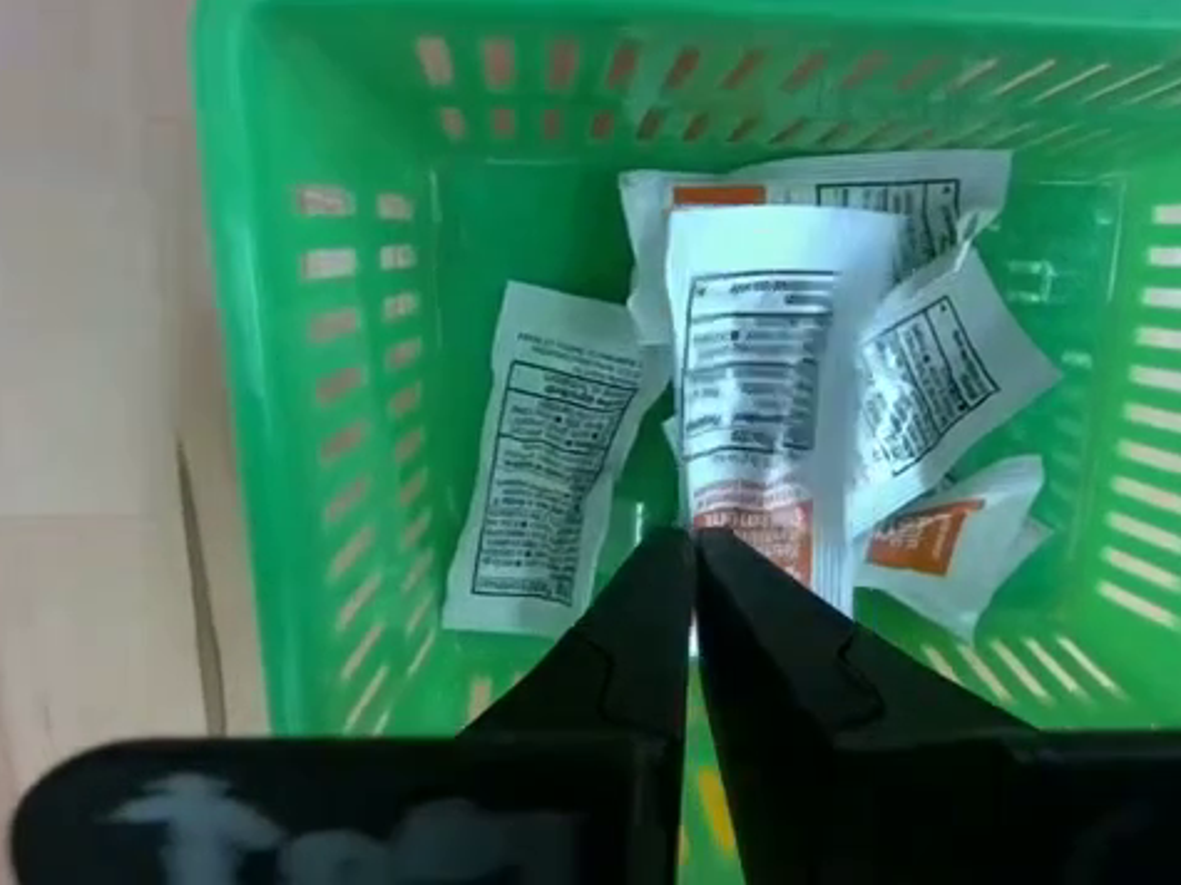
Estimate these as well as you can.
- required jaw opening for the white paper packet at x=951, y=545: 3.4 centimeters
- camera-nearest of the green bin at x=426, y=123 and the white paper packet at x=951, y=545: the green bin
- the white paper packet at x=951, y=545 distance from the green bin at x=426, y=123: 11.3 centimeters
